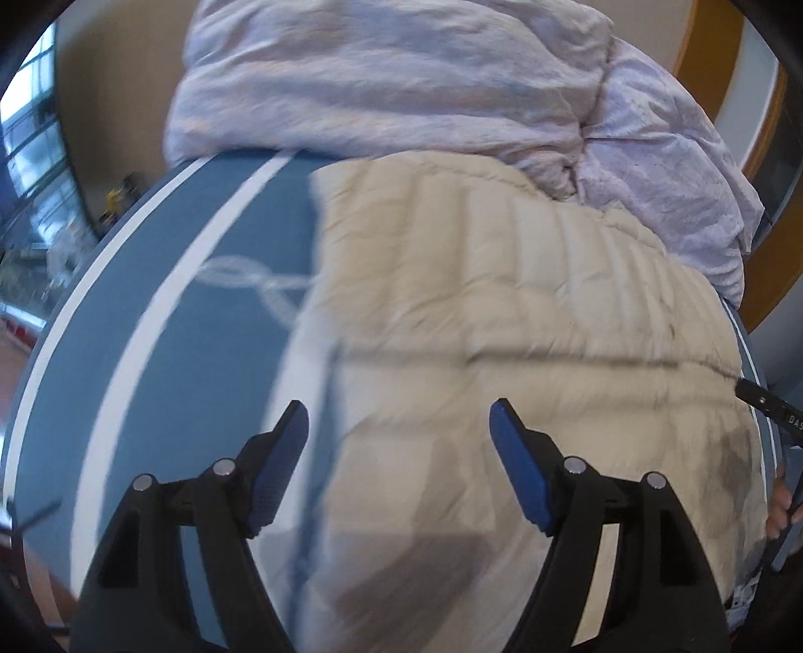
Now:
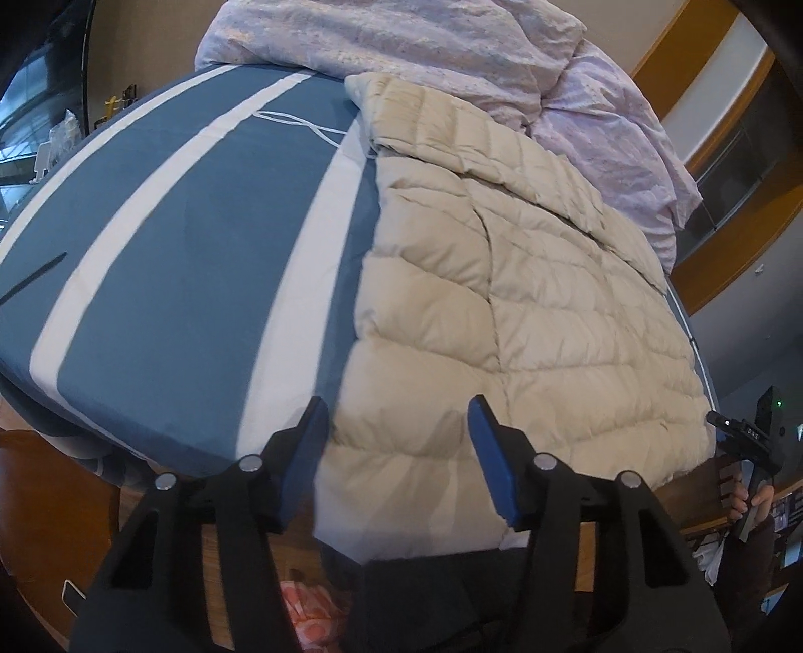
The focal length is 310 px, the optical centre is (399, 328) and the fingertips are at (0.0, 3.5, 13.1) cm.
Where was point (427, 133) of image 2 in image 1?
[413, 291]
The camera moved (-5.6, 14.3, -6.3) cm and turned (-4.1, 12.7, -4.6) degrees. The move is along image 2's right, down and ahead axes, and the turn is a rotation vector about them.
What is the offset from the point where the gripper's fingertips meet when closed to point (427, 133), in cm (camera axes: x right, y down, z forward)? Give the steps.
Match in image 1: (413, 291)
Lens distortion: too large to triangulate
Estimated depth ≈ 24.7 cm
Right of the camera ≈ 2.7 cm
Down from the camera ≈ -18.3 cm
From the fingertips = (right, down, depth) − fingertips = (2.7, -18.3, 24.7) − (0.0, 3.5, 13.1) = (2.7, -21.8, 11.6) cm
Would closing now pinch that exact spot? no
